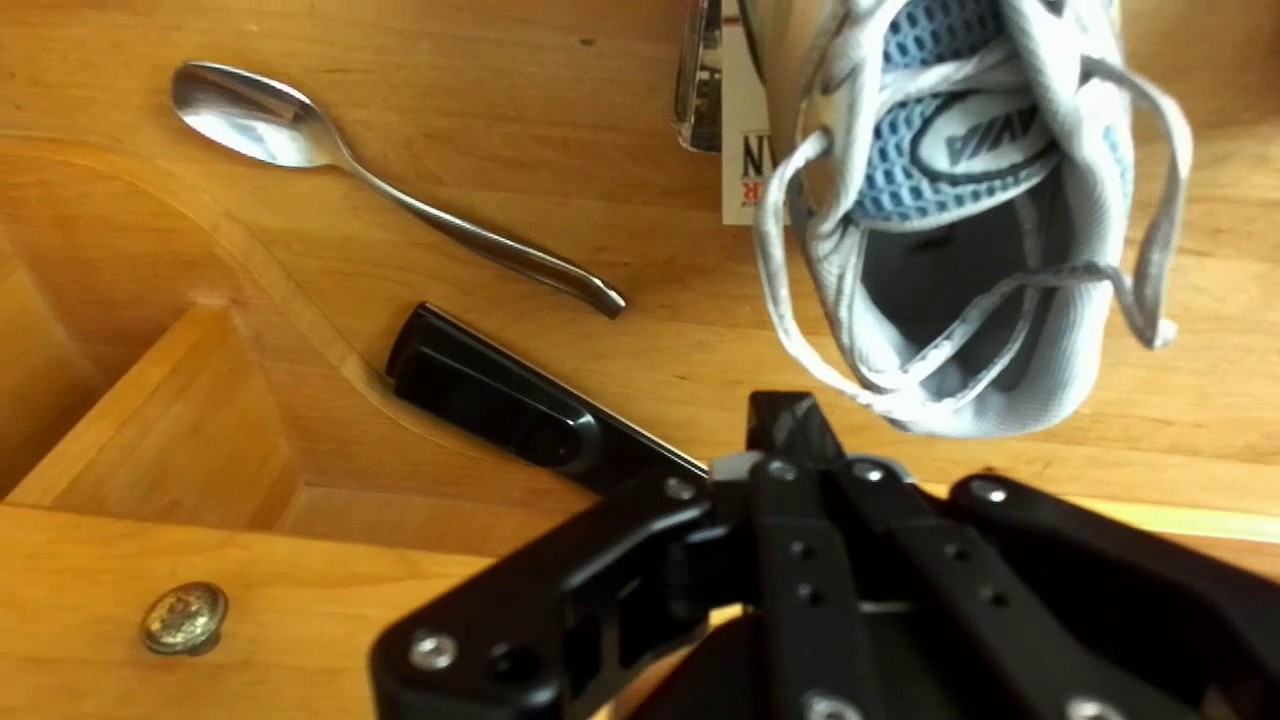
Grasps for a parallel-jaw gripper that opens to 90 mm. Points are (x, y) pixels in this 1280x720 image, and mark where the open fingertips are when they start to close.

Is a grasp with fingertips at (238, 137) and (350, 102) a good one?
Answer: No

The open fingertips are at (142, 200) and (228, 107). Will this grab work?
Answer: No

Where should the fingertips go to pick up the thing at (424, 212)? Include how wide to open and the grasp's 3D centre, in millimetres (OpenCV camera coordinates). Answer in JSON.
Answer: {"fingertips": [[285, 176], [302, 57]], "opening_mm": 58, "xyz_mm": [-150, -103, 313]}

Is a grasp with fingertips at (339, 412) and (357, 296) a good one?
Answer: No

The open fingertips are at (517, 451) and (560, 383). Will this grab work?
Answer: Yes

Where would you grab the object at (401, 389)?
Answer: [[529, 471], [569, 366]]

